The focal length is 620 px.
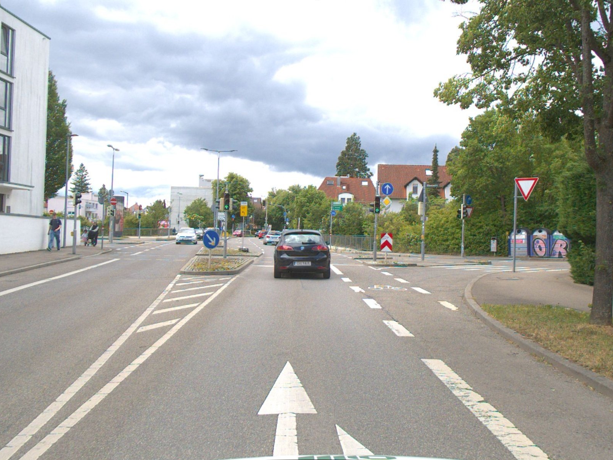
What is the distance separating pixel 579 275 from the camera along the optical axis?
16539mm

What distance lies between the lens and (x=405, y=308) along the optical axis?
1172 centimetres

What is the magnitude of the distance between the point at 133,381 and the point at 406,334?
4.19 meters

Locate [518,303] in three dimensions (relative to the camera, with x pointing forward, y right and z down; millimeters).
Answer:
(12114, 4163, 1370)

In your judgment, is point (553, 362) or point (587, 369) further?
point (553, 362)

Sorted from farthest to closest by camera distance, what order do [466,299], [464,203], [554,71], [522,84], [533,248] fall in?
[464,203] > [533,248] > [466,299] > [522,84] > [554,71]

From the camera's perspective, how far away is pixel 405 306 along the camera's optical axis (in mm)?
12103

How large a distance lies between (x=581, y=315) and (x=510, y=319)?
1.35m

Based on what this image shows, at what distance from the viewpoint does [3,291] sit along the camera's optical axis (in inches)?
561

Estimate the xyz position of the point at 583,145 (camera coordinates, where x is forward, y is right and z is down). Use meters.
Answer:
(7.92, 3.57, -1.04)

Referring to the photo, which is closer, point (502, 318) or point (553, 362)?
point (553, 362)

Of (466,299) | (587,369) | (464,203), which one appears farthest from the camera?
(464,203)

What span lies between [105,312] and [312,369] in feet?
18.4

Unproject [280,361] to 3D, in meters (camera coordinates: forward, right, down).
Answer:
(7.03, -0.30, 1.43)

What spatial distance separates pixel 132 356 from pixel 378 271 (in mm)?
15510

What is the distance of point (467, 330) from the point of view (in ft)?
30.7

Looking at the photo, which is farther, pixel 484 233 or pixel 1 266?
pixel 484 233

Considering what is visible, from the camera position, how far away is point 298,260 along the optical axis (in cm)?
1778

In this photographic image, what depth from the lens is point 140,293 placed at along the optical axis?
46.4 feet

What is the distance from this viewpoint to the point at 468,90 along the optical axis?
10.8 meters

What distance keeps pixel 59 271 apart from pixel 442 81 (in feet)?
49.6

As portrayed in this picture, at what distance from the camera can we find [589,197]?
14897mm

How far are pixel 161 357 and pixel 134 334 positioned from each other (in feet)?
5.61
